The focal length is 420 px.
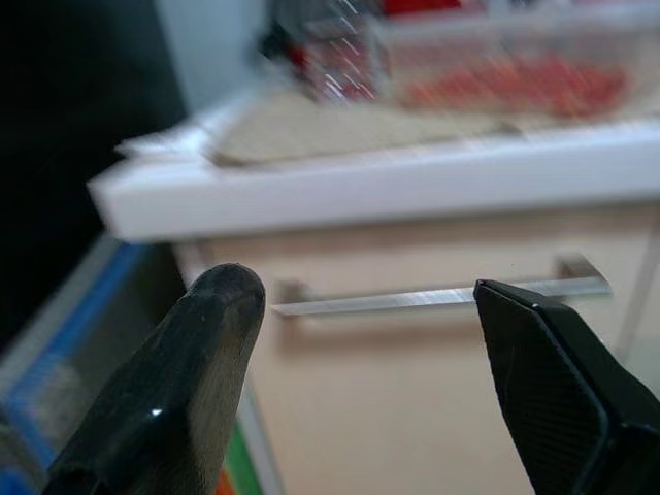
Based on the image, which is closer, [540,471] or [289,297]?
[540,471]

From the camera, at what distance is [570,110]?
0.228 metres

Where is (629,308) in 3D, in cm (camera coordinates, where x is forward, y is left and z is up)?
(28.3, -20.4, -4.1)

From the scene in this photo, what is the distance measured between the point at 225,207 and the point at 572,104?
0.203 meters

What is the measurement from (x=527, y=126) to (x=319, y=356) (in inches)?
7.93

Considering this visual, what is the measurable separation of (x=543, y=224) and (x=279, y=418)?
248mm

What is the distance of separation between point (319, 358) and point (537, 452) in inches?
9.47

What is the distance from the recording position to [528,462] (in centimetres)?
7.6

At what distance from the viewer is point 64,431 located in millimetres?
244

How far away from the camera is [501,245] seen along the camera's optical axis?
0.253 m

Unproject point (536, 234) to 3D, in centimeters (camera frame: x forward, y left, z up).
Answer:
(24.9, -12.3, 0.9)

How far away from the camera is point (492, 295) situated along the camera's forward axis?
0.313 ft

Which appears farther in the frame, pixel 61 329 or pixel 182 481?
pixel 61 329

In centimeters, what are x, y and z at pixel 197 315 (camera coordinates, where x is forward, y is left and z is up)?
(7.2, 2.3, -1.1)

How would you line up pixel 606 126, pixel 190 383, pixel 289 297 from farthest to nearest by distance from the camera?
pixel 289 297
pixel 606 126
pixel 190 383

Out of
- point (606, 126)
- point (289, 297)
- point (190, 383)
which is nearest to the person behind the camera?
point (190, 383)

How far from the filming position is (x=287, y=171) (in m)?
0.225

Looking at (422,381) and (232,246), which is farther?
(422,381)

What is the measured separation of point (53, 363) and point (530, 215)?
0.291m

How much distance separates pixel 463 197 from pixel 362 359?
0.142 meters

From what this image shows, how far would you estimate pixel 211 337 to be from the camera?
0.223 feet

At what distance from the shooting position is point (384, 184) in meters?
0.224

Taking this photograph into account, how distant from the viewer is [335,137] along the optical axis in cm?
25.4
